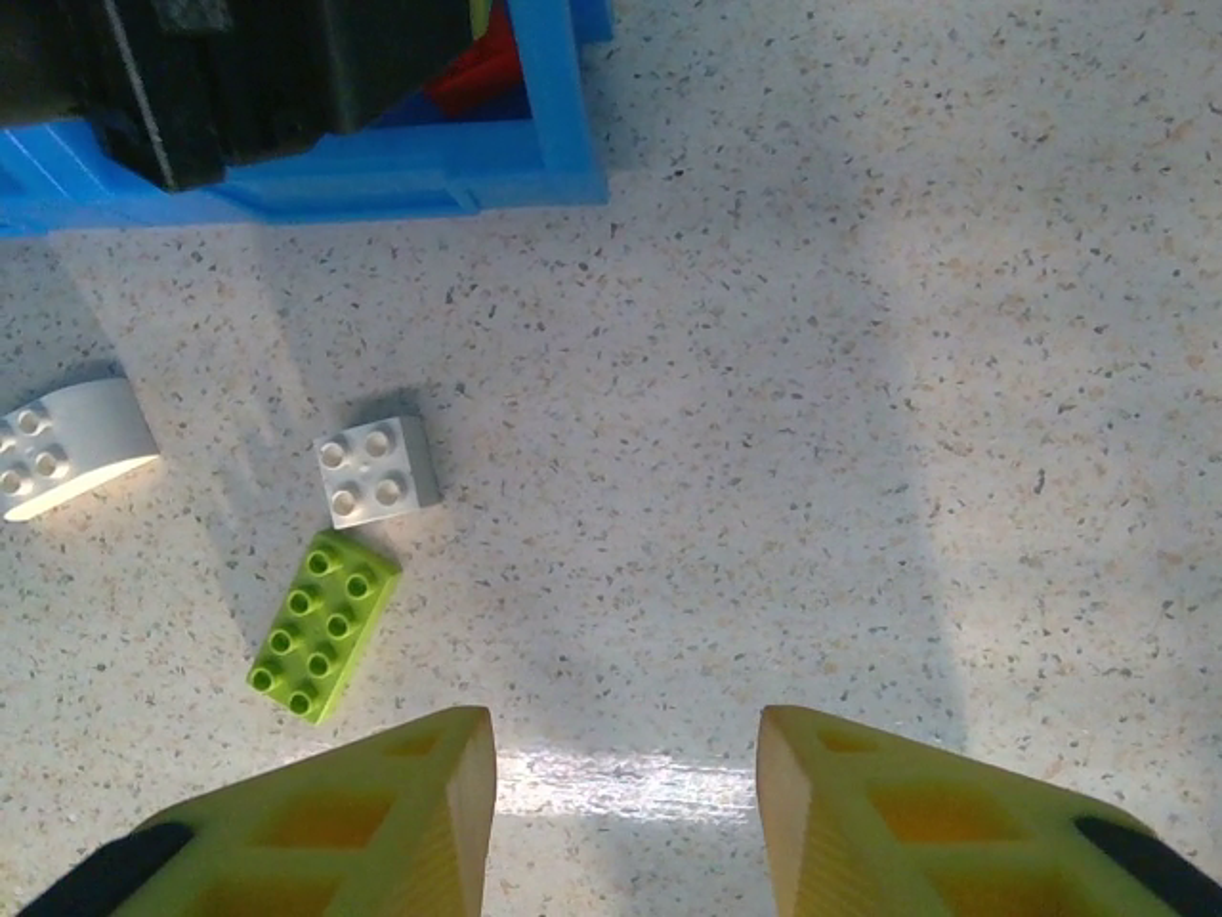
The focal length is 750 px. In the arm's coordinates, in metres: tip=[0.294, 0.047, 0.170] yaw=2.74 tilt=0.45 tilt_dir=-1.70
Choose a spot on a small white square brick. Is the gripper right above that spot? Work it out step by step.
Small white square brick: pixel (379, 470)
Spot straight below the gripper: (685, 558)
Gap right in the image ≈ -0.098 m
Gap up in the image ≈ 0.031 m
Image right, in the arm's axes = (cos(yaw), sin(yaw)) = (cos(2.74), sin(2.74)) = (-0.920, 0.391)
Image up, in the arm's axes = (-sin(yaw), cos(yaw)) = (-0.391, -0.920)
Move = gap right * image right + gap up * image up = -0.098 * (-0.920, 0.391) + 0.031 * (-0.391, -0.920) = (0.078, -0.067) m
Target = tip + move = (0.294, 0.047) + (0.078, -0.067) = (0.372, -0.020) m
Distance to move = sqrt(0.078^2 + (-0.067)^2) = 0.103 m
Lined up (within 0.02 m)? 0.103 >= 0.02, so no
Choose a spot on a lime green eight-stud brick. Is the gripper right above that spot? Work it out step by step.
Lime green eight-stud brick: pixel (319, 625)
Spot straight below the gripper: (685, 558)
Gap right in the image ≈ -0.127 m
Gap up in the image ≈ -0.023 m
Image right, in the arm's axes = (cos(yaw), sin(yaw)) = (cos(2.74), sin(2.74)) = (-0.920, 0.391)
Image up, in the arm's axes = (-sin(yaw), cos(yaw)) = (-0.391, -0.920)
Move = gap right * image right + gap up * image up = -0.127 * (-0.920, 0.391) + (-0.023) * (-0.391, -0.920) = (0.126, -0.028) m
Target = tip + move = (0.294, 0.047) + (0.126, -0.028) = (0.420, 0.019) m
Distance to move = sqrt(0.126^2 + (-0.028)^2) = 0.129 m
Lined up (within 0.02 m)? 0.129 >= 0.02, so no
